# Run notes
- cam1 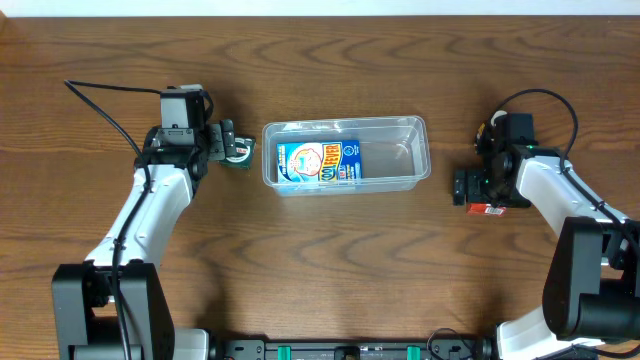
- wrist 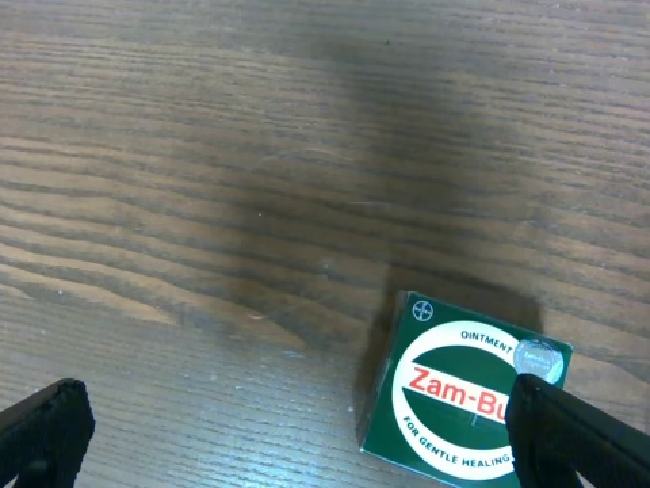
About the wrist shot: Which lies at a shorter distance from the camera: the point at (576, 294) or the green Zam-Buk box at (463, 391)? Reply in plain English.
the green Zam-Buk box at (463, 391)
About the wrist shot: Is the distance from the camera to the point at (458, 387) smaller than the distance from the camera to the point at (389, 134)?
yes
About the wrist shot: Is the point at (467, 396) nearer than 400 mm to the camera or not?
yes
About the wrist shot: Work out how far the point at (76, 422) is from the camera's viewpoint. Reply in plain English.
86 mm or so.
